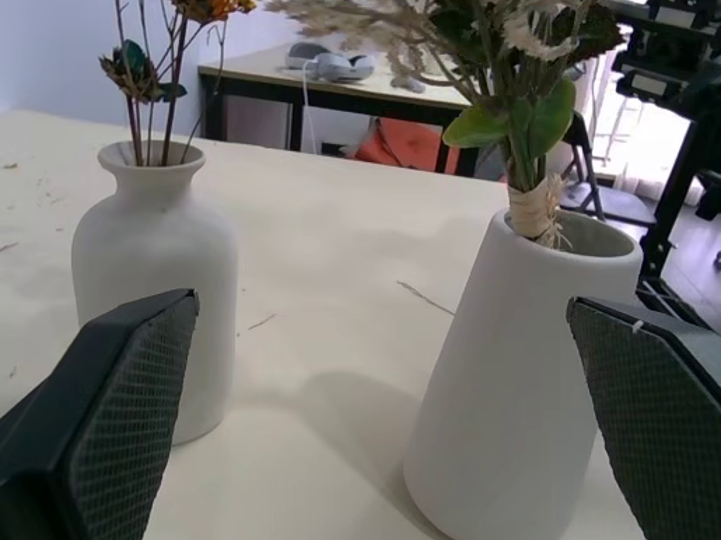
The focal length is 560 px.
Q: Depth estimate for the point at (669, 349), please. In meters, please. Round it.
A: 0.07 m.
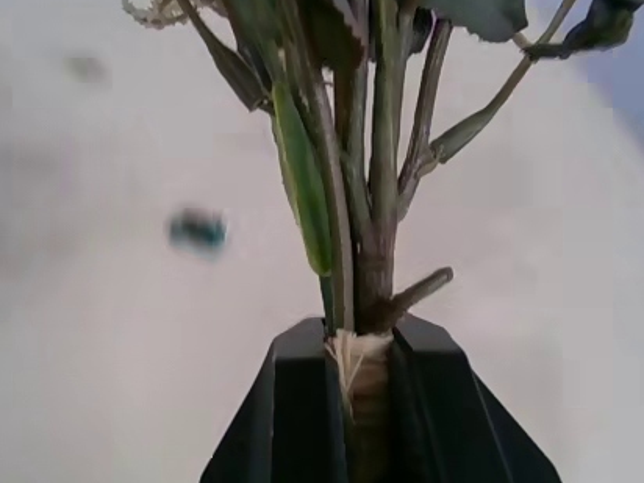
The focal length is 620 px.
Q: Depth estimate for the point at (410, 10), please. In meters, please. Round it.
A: 0.10 m.
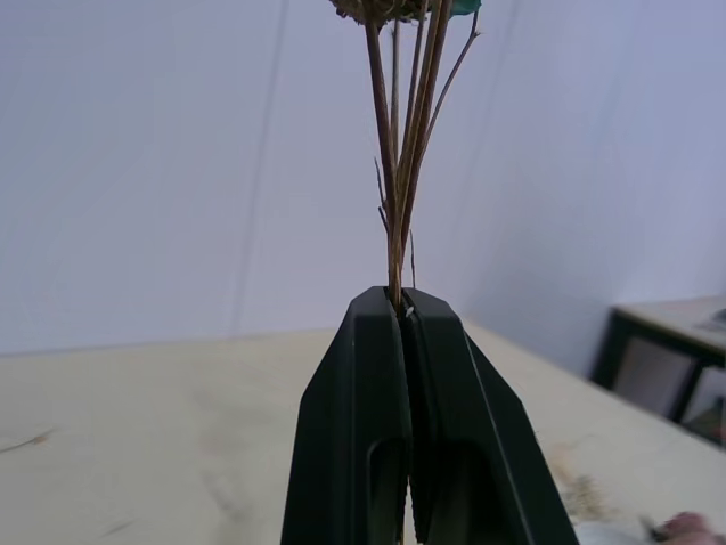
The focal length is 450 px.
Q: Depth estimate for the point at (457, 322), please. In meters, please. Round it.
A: 0.08 m.
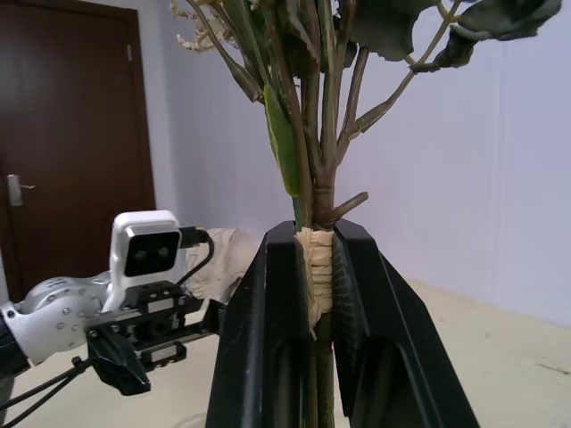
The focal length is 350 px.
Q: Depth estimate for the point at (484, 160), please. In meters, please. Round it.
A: 0.67 m.
